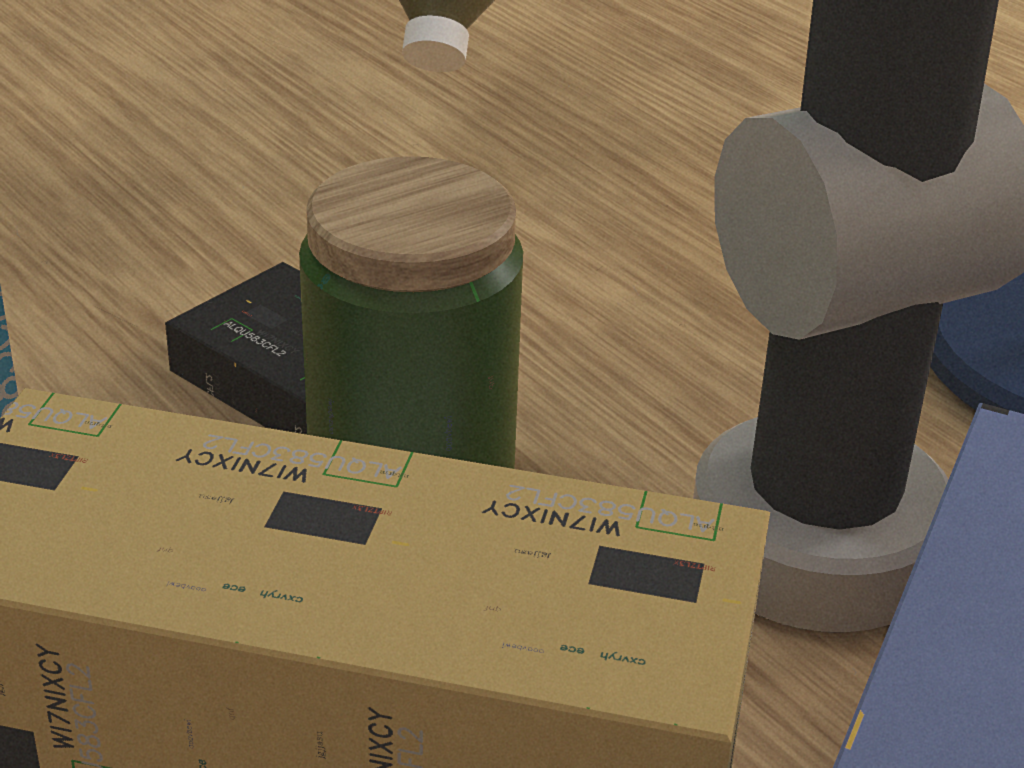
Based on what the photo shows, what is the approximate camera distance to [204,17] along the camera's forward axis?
1.054 m

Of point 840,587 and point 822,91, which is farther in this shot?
point 840,587

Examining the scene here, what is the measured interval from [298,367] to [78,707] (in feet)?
1.324

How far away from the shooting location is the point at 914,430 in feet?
2.026

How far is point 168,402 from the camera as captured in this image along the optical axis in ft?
2.401

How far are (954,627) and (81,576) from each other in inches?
6.27

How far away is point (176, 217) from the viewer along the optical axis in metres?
0.857

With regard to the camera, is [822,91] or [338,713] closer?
[338,713]

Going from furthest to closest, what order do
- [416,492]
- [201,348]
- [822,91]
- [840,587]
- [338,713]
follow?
[201,348]
[840,587]
[822,91]
[416,492]
[338,713]

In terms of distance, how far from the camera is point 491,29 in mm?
1052

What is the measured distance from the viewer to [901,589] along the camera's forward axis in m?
0.620

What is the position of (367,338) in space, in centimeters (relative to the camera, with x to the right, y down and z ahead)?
(-5.0, -1.6, 60.0)

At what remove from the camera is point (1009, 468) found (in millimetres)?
366

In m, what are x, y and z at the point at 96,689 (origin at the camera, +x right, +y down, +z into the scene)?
(-0.073, 0.054, 0.308)

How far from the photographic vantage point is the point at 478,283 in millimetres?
600

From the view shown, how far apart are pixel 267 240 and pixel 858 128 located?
0.378 metres

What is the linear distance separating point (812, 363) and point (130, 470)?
31.2cm

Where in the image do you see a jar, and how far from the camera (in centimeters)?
(413, 309), 59.2 centimeters
